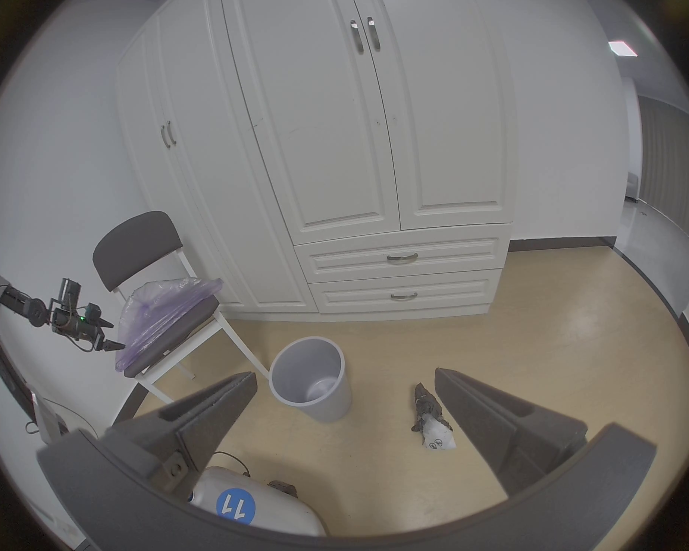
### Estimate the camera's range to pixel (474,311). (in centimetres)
Estimated at 77.4 centimetres.

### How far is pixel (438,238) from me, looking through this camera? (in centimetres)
It's 61.1 centimetres away.

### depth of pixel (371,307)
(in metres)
The camera is 0.850 metres from pixel (371,307).

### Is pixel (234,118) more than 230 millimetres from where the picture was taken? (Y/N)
Y.

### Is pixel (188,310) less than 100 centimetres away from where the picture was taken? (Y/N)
Y.

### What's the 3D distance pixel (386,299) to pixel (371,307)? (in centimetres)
Best guess: 8.5 centimetres.

